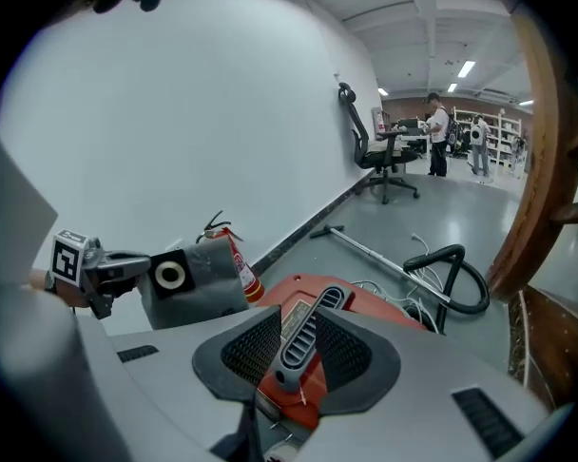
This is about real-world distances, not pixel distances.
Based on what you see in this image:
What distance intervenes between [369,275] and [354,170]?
1.29 metres

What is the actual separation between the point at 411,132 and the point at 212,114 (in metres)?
5.22

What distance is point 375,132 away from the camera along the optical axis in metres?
1.83

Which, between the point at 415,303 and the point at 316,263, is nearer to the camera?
the point at 415,303

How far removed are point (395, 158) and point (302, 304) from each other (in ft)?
4.51

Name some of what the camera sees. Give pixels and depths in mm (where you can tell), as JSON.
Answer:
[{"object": "handle", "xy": [305, 348], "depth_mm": 116}, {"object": "white ring", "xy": [170, 275]}]

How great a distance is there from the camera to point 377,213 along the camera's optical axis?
1.07 meters

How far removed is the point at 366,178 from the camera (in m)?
1.73

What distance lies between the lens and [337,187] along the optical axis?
1.29 meters

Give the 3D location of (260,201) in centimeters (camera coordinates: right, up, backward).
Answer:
(-15.7, 16.7, -78.5)

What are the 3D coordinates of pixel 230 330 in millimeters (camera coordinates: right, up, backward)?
(-33, -55, -67)

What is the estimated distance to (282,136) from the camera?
78.2 cm

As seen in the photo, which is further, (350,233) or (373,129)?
(373,129)

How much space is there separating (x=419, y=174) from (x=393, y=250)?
1.82 meters

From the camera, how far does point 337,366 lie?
2.68 inches

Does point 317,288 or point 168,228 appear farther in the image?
point 168,228

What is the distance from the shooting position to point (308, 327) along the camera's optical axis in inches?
5.21

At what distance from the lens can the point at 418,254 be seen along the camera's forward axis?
628mm
